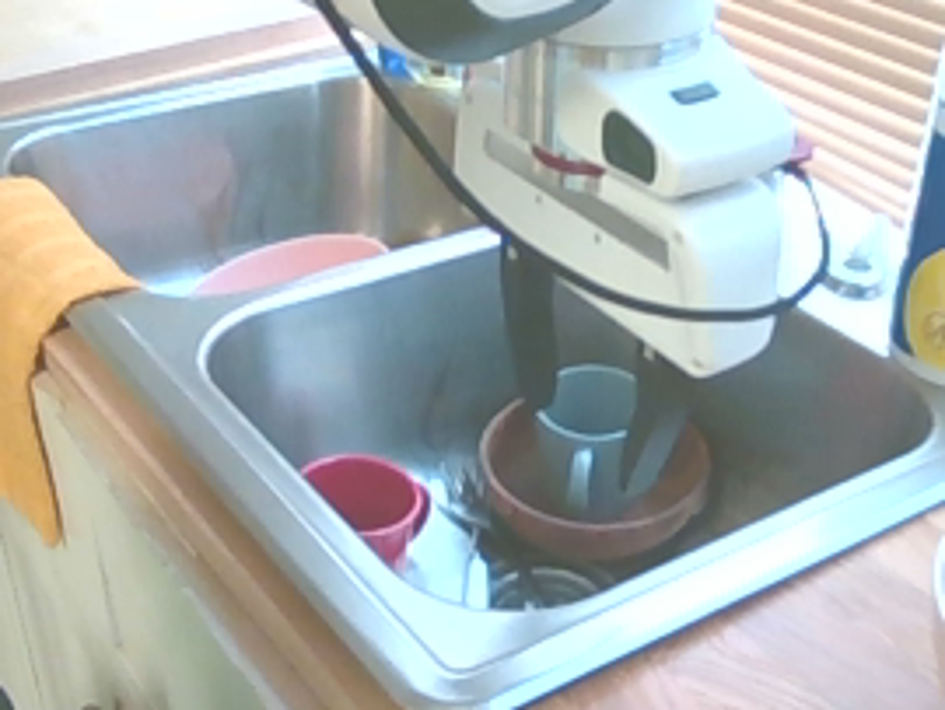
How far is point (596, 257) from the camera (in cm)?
59.9
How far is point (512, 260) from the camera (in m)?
0.679
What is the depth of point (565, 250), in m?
0.620
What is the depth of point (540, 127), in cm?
56.0
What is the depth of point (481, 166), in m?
0.661
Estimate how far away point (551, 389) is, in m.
0.719
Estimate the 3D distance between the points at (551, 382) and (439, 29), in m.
0.280
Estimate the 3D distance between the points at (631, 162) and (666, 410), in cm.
13.5
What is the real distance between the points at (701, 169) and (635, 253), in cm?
6.5
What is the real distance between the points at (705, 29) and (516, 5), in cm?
11.4
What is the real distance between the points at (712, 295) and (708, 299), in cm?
0.2
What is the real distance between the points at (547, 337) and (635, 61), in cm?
19.1
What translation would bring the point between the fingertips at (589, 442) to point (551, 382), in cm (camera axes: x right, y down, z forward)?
-1.8, -3.2, 2.1
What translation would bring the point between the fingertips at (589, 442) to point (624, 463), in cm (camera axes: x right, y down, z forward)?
1.2, 1.1, -4.5
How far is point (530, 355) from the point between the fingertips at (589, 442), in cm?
5.4
